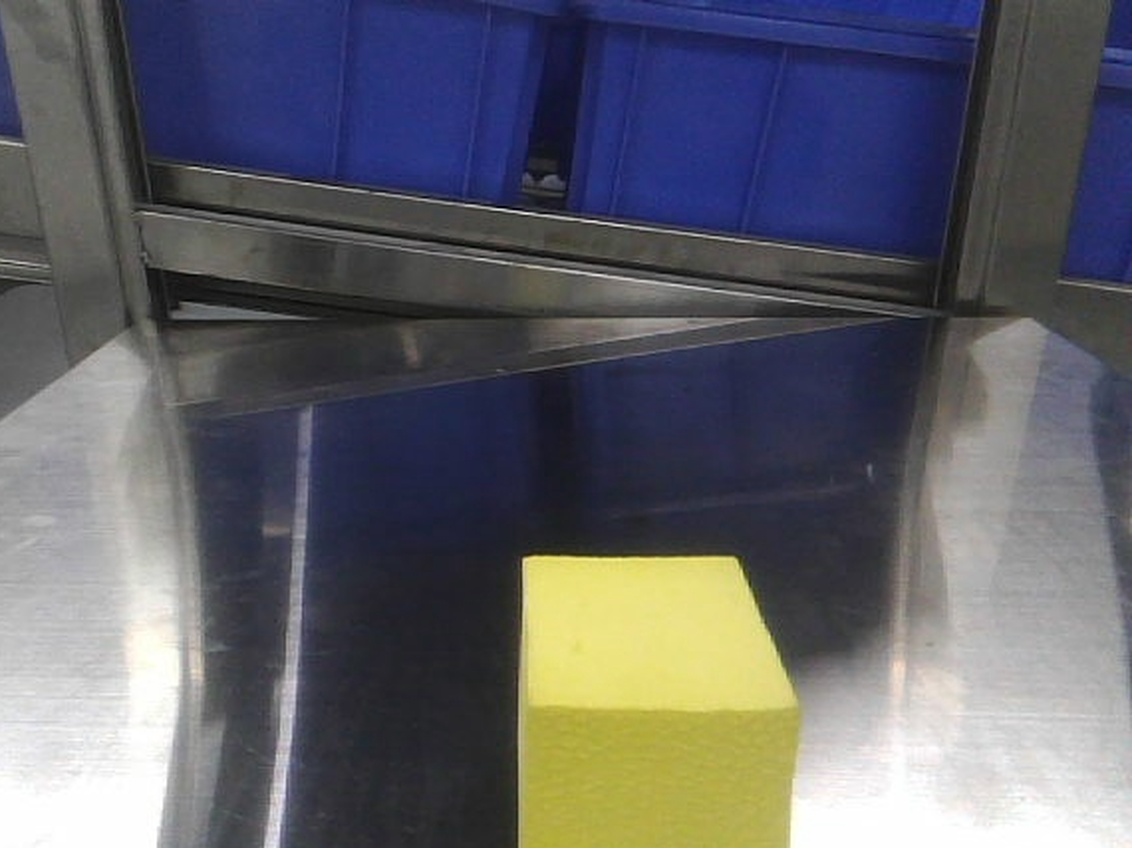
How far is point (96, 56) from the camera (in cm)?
63.5
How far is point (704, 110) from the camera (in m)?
0.718
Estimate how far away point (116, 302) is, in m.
0.694
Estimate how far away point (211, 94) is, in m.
0.726
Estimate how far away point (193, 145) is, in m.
0.747
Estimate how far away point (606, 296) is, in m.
0.691
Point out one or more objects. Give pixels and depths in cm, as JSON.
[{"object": "stainless steel shelf frame", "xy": [243, 294], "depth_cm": 76.7}]
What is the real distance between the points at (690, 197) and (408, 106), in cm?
22.2
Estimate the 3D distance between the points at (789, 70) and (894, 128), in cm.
8.9
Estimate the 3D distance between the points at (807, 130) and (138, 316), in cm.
50.5
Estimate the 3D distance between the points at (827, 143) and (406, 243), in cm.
31.8
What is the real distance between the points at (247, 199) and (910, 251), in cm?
50.0
